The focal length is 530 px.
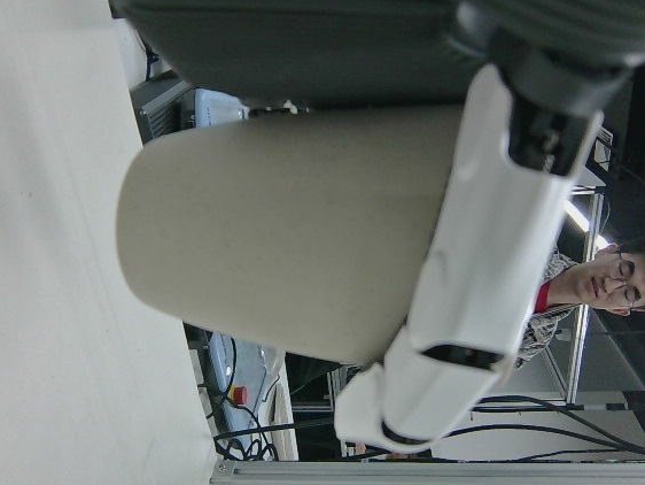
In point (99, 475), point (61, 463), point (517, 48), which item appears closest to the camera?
point (517, 48)

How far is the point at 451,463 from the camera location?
59.1 centimetres

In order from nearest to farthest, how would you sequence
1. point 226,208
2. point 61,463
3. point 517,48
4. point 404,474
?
point 517,48 → point 226,208 → point 61,463 → point 404,474

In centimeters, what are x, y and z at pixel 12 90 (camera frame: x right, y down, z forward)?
(-18.4, -9.0, 31.7)

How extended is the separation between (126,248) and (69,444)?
0.293 m

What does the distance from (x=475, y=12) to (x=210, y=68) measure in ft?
0.148

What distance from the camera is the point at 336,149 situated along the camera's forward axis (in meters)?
0.107

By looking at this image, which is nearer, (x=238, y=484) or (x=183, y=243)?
(x=183, y=243)

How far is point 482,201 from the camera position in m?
0.077

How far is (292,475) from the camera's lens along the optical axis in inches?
23.77

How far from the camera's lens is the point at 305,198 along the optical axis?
10.7cm

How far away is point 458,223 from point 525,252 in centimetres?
1.0

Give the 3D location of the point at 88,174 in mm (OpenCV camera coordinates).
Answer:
(-171, -50, 392)

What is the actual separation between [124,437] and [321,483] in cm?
25.9

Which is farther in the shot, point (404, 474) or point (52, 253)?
point (404, 474)

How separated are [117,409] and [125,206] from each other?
34.1cm

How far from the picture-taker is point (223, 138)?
0.123 m

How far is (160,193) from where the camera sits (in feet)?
0.406

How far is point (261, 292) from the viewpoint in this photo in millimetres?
112

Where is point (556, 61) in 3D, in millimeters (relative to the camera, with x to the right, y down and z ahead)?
(29, -23, 66)

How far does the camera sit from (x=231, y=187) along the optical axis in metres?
0.115

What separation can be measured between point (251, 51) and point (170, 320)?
468 mm

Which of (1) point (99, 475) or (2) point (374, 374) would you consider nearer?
(2) point (374, 374)
